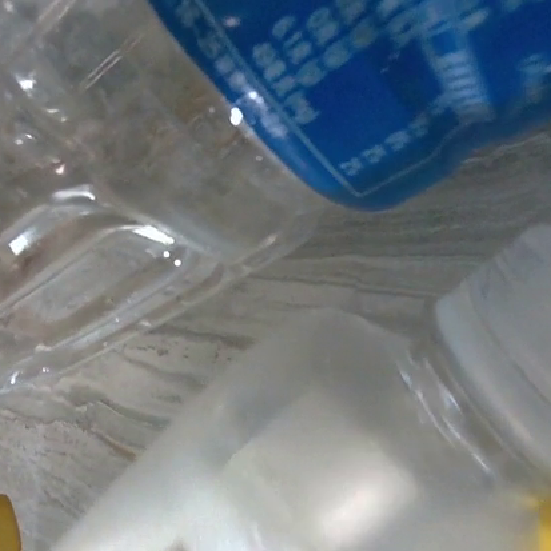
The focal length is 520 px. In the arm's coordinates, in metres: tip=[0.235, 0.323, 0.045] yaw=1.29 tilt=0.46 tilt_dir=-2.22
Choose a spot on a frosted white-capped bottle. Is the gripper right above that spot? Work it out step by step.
Frosted white-capped bottle: at (348, 520)
Where the gripper would land: (315, 462)
Error right in the picture ≈ 0.008 m
Error up in the picture ≈ -0.012 m
Picture right, in the arm's axes = (cos(yaw), sin(yaw)) = (cos(1.29), sin(1.29)) = (0.277, 0.961)
Picture up, in the arm's axes = (-sin(yaw), cos(yaw)) = (-0.961, 0.277)
Move = error right × picture right + error up × picture up = 0.008 × (0.277, 0.961) + (-0.012) × (-0.961, 0.277) = (0.014, 0.004) m
Goal = tip + move = (0.235, 0.323) + (0.014, 0.004) = (0.249, 0.327) m
Length of the move = √(0.014² + 0.004²) = 0.015 m
Lined up (within 0.02 m)? 0.015 < 0.02, so yes
